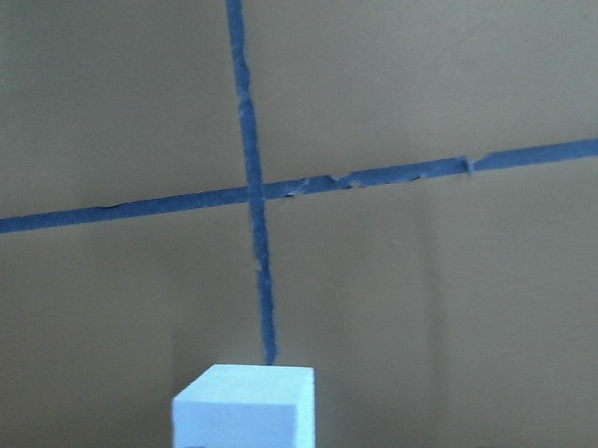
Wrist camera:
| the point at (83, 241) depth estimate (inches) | 11 |
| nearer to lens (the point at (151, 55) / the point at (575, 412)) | point at (575, 412) |
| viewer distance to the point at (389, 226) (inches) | 10 |
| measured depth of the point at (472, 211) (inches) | 10 |
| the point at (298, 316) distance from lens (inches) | 10 |
